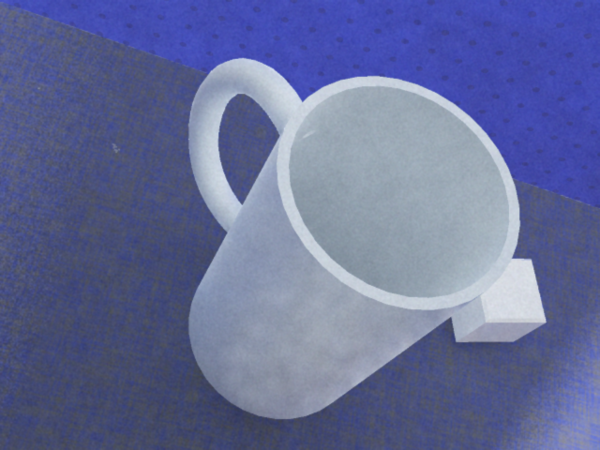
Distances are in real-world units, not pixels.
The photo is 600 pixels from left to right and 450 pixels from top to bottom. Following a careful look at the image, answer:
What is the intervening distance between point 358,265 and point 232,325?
67 mm

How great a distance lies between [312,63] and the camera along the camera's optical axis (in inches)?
33.01

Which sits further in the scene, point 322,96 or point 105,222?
point 105,222

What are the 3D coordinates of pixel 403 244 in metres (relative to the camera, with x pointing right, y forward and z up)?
(0.034, 0.265, -0.006)

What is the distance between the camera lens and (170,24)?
826 mm

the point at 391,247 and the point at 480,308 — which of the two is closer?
the point at 391,247

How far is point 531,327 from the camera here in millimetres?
311

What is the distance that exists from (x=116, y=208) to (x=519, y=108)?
0.627 metres

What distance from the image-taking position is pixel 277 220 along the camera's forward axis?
0.642ft

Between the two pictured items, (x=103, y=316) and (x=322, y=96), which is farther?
(x=103, y=316)

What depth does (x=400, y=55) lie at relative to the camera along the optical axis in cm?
80.6

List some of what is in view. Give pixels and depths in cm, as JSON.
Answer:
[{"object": "mug", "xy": [368, 211], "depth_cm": 27.0}]

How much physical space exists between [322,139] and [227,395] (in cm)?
9.8

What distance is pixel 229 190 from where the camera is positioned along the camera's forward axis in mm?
282

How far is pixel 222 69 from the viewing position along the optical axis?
236 mm

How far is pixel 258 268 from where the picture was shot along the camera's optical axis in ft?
0.701

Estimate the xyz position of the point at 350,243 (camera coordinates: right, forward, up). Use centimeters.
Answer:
(1.8, 28.9, -0.6)

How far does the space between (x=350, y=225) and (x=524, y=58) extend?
0.559m
